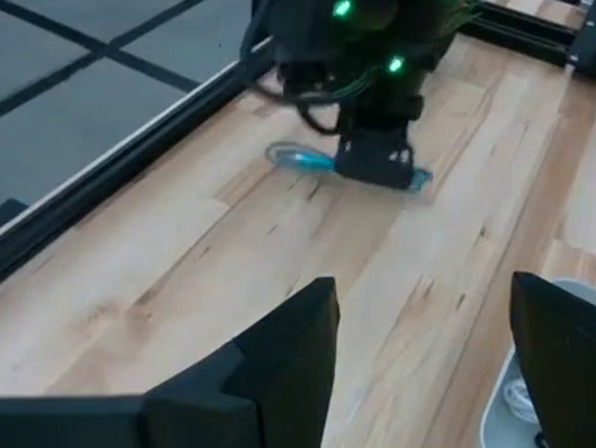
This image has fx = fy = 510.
Question: Q: distance between the surface at (585, 254) and the surface at (186, 7)?
Answer: About 2.253 m.

Question: depth check: the surface at (443, 334) vs the surface at (538, 141), which is farther
Answer: I'd go with the surface at (538, 141).

Question: Which has the lower depth value, the surface at (265, 195) or the surface at (113, 90)?
Answer: That's the surface at (265, 195).

Question: Which is further off, the surface at (585, 254) or the surface at (186, 7)?
Answer: The surface at (186, 7) sits farther back.

Question: Looking at this photo, what's the depth of the surface at (352, 310)?
Answer: The depth is 0.384 m.

Question: Please estimate how far the surface at (265, 195) lies from the surface at (352, 310).
Answer: They're about 0.139 m apart.

Question: Find the real distance, not the image one, between the surface at (113, 90) and the surface at (538, 141).
Answer: approx 1.710 m

